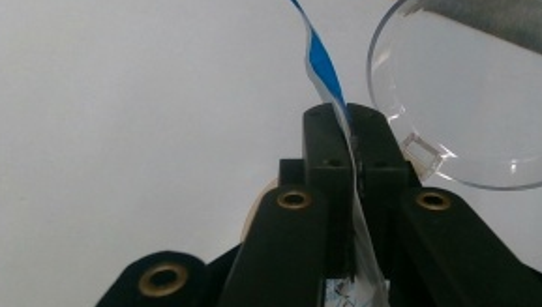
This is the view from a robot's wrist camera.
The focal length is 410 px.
From the viewpoint of this shot, is the point at column 53, row 55 under 20cm away? True or false?
=> false
Camera distance of the point at column 421, row 131, in cm?
=> 16cm
Relative to the camera, is the point at column 149, row 73 nearer than the point at column 477, row 253? True or false?
=> false
Distance from the point at column 421, row 131 to the point at column 458, row 236, in cm?
=> 10cm
How far away does the point at column 4, row 218 sit from the point where this was shot, in cm?
=> 25cm
What's the distance from my viewpoint to the point at column 14, row 49, in cm?
=> 29cm
